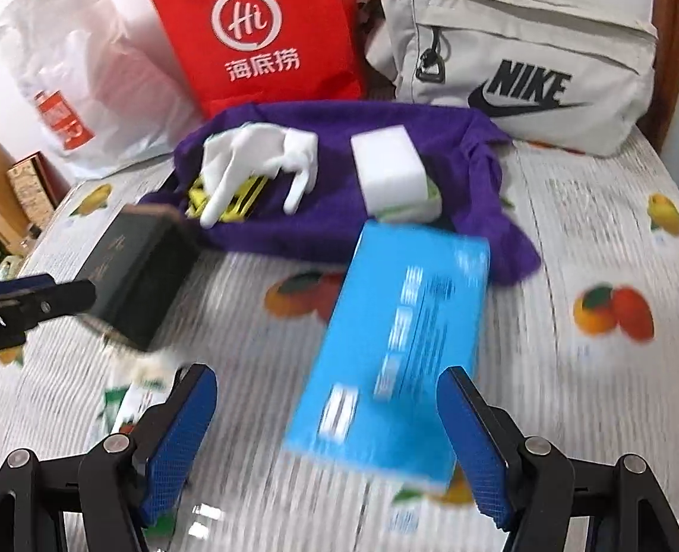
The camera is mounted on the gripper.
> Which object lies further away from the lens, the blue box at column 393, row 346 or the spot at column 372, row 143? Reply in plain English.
The spot at column 372, row 143 is further.
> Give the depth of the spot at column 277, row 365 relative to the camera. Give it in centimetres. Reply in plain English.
The spot at column 277, row 365 sits about 26.2 cm away.
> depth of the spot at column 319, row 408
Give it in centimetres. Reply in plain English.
About 18.1 cm.
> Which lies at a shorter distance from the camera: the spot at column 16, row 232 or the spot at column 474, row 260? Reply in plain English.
The spot at column 474, row 260 is nearer the lens.
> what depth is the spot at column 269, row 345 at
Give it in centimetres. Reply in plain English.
I'd say 27.3 cm.
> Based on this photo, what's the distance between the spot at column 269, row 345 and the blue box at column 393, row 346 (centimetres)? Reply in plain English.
Best guess: 11.6 cm.
